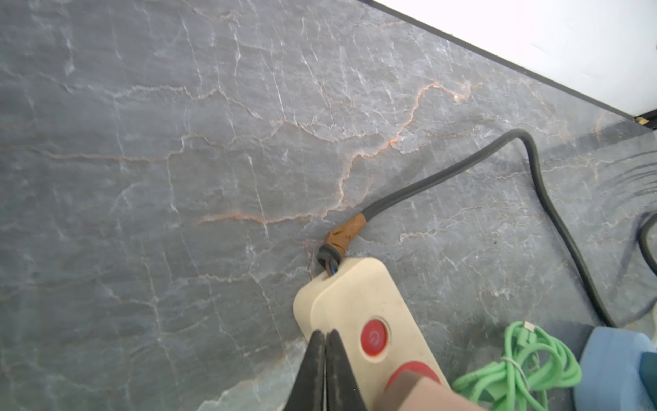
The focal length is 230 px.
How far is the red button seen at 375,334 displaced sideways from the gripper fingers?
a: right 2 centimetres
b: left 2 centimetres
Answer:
a
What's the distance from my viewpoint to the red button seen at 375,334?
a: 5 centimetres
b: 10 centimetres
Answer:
b
